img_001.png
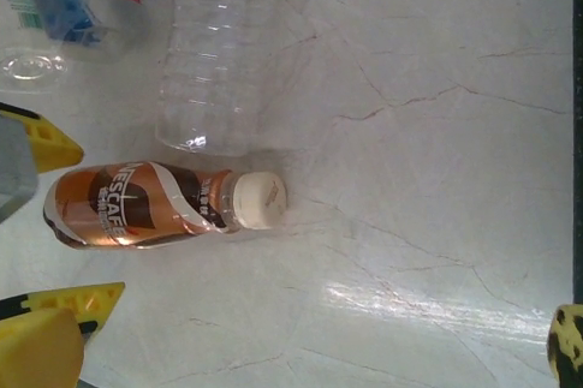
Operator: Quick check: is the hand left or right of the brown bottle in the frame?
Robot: Right
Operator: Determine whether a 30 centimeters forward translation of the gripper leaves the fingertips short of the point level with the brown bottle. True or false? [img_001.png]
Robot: False
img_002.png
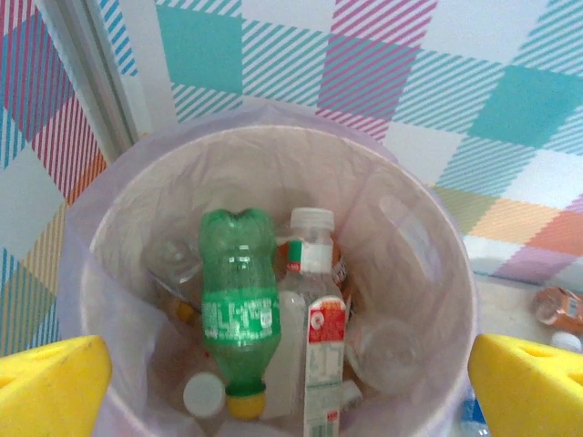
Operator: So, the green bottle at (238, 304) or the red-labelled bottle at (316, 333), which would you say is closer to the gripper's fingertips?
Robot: The green bottle
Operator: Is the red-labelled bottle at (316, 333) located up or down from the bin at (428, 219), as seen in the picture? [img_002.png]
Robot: Down
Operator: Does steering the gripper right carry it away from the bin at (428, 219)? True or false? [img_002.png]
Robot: False
